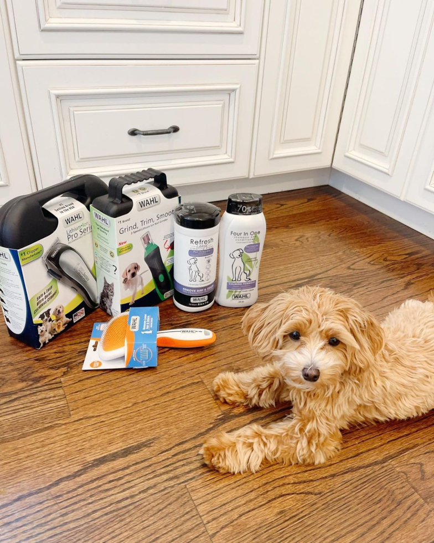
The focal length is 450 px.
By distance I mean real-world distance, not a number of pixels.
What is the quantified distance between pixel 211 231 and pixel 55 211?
1.10ft

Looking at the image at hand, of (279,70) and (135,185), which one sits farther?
(279,70)

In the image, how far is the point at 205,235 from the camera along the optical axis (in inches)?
39.5

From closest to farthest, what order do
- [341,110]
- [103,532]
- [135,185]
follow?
[103,532], [135,185], [341,110]

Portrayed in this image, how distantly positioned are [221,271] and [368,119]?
86 cm

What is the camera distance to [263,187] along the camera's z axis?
5.68 ft

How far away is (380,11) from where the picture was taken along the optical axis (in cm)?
142

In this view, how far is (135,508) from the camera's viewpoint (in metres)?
0.68

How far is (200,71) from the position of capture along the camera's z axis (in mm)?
1325

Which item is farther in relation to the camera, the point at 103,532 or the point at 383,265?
the point at 383,265

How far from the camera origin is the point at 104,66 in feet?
3.93

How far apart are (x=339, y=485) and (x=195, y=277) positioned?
527 millimetres

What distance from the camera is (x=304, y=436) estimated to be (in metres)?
0.76

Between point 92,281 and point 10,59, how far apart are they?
1.92 ft

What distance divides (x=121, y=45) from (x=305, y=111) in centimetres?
68

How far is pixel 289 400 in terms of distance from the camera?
0.87m

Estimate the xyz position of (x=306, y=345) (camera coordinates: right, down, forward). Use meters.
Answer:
(0.14, 0.12, 0.71)

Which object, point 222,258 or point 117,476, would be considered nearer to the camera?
point 117,476

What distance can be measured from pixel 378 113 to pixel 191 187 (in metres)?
0.68

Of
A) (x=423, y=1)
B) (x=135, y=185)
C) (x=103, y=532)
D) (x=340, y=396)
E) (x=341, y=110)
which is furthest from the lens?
(x=341, y=110)

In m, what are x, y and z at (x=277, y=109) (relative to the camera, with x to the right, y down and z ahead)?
(0.20, -0.54, 1.50)

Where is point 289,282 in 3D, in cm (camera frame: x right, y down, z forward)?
(20, 3, 124)

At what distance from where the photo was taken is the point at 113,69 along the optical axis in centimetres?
121
